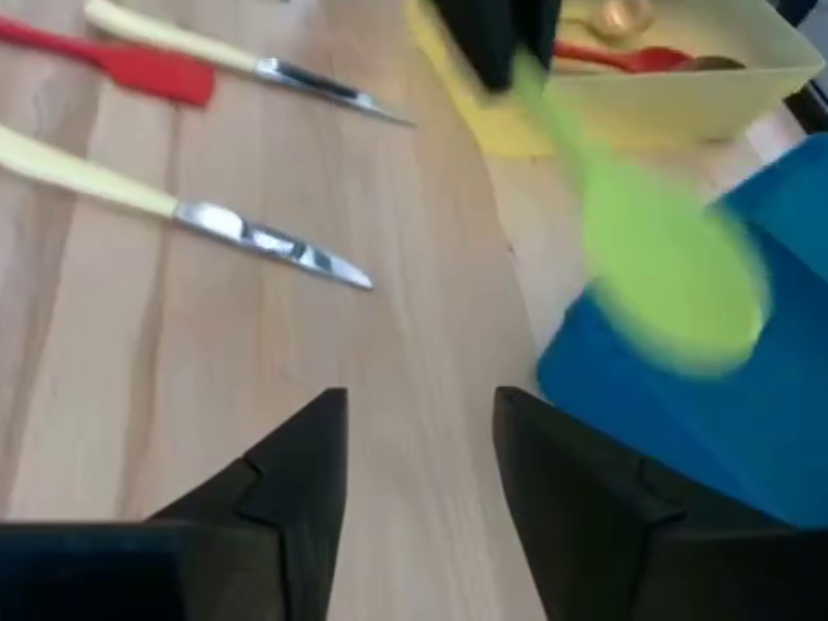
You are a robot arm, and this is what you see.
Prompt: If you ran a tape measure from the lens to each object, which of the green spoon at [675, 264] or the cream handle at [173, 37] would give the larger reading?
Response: the cream handle

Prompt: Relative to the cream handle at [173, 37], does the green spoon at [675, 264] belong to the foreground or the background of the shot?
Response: the foreground

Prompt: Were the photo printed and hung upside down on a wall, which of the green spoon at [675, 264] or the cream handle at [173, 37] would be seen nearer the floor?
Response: the cream handle

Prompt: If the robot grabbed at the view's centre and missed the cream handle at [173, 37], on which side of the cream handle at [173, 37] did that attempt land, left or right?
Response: right

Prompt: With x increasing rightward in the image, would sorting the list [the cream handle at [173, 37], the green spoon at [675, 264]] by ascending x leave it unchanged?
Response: yes

